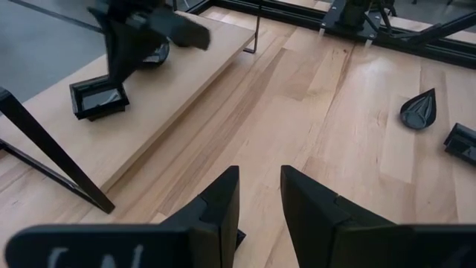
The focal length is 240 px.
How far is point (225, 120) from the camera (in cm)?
38.1
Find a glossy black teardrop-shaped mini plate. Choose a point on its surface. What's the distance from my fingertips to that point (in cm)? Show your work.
Where the fingertips would meet: at (262, 178), depth ≈ 11.0 cm
Glossy black teardrop-shaped mini plate: at (419, 108), depth ≈ 39.0 cm
Ahead = object depth - fingertip depth = 39.0 - 11.0 = 28.0 cm
Right of the fingertips ≈ 28.3 cm
Down from the fingertips ≈ -6.4 cm
Distance = sqrt(ahead^2 + right^2 + down^2) = sqrt(28.0^2 + 28.3^2 + (-6.4)^2) = 40.3 cm
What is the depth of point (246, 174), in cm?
31.9
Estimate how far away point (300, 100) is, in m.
0.417
